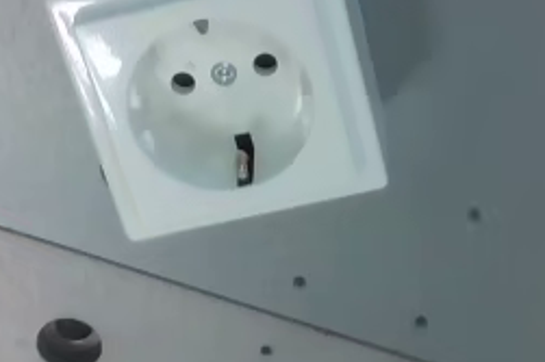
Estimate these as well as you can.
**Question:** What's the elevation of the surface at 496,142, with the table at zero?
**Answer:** Approx. 0.0 centimeters

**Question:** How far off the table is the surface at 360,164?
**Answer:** Approx. 4.9 centimeters

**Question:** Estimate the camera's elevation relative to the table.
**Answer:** Approx. 30.3 centimeters

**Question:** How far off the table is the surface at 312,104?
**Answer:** Approx. 4.9 centimeters

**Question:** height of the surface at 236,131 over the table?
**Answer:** Approx. 3.4 centimeters

